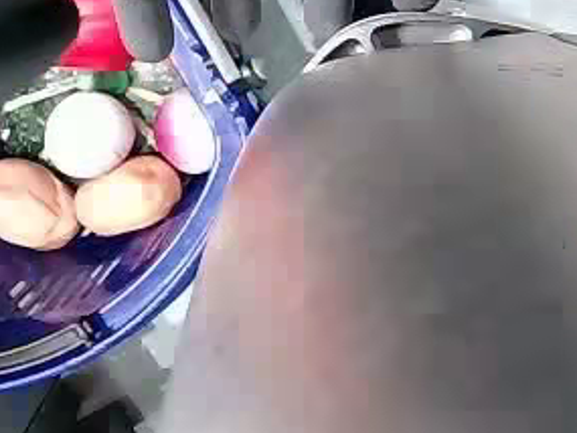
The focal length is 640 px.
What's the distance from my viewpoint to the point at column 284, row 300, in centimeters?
10.4cm

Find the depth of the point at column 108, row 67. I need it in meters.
0.500m

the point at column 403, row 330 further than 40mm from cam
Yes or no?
yes

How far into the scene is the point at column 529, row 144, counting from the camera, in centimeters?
13.8cm

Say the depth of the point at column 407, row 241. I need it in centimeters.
11.5cm

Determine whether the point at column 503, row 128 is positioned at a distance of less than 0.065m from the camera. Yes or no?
no

